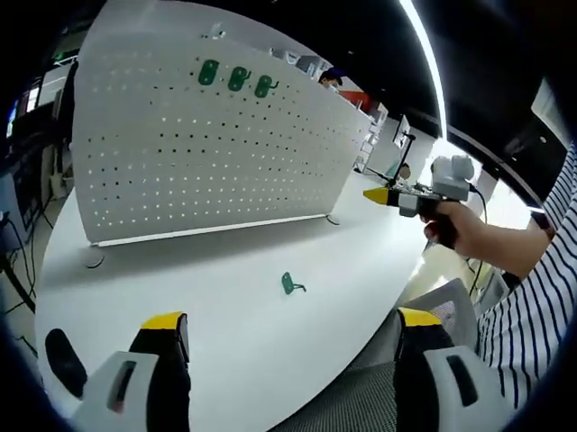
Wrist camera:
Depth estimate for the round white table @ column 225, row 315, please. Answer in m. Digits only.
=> 0.253
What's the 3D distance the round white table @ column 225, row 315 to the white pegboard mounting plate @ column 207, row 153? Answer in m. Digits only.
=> 0.268
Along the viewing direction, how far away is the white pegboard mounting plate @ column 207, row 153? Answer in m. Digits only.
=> 0.294
